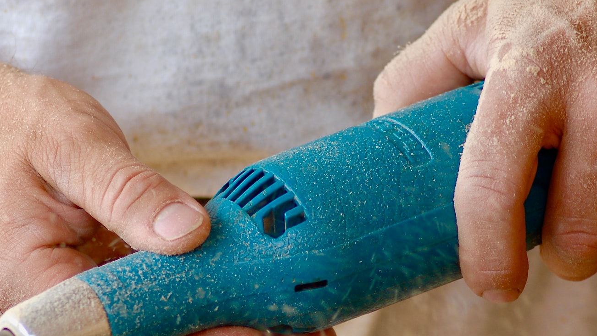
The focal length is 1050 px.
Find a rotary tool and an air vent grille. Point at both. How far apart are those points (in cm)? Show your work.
Rotary tool: pixel (261, 252), depth: about 34.2 cm
Air vent grille: pixel (264, 200), depth: about 34.8 cm
Difference across the image: about 1.7 cm
Depth difference = 34.8 - 34.2 = 0.6 cm
Straight-line distance = sqrt(difference across the image^2 + depth difference^2) = sqrt(1.7^2 + 0.6^2) = 1.8 cm
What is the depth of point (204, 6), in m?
0.455
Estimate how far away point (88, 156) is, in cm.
35.5
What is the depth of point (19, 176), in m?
0.370
